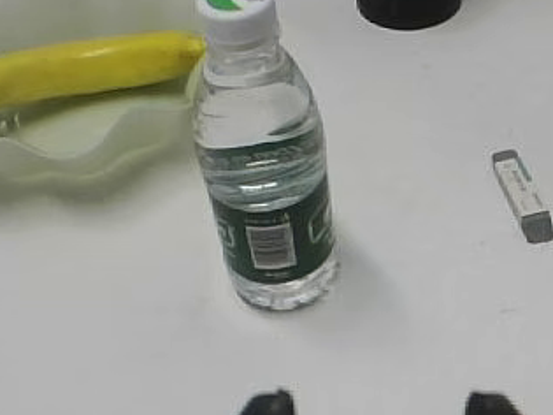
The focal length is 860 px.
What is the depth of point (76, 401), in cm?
41.8
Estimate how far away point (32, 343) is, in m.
0.443
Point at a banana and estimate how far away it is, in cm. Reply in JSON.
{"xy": [93, 65], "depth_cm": 54.3}
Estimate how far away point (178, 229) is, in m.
0.492
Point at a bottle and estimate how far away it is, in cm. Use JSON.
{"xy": [257, 123], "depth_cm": 36.4}
